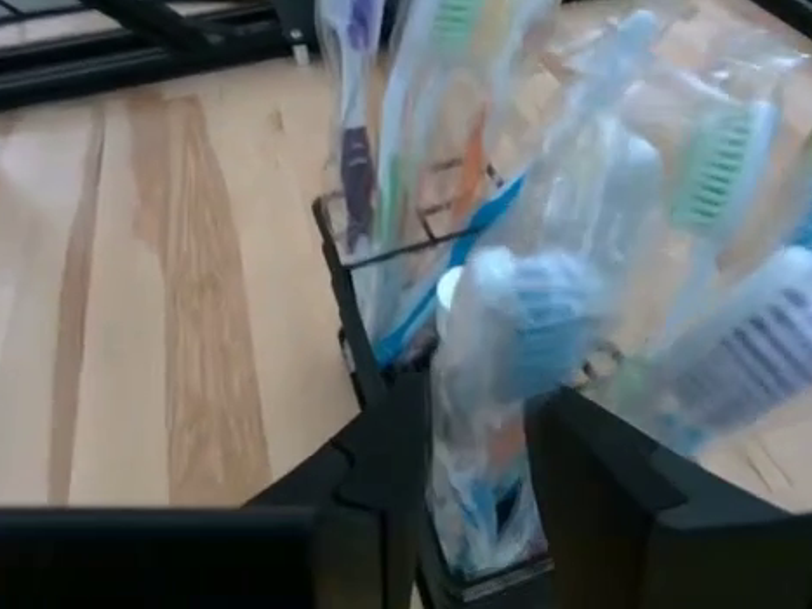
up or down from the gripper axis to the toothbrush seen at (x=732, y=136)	Up.
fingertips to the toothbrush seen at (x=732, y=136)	3.0 in.
